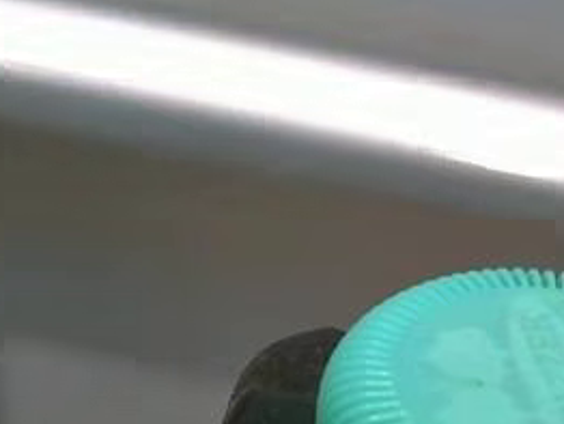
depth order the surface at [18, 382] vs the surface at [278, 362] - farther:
the surface at [18, 382]
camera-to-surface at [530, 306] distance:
0.068 m
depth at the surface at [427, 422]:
0.057 m
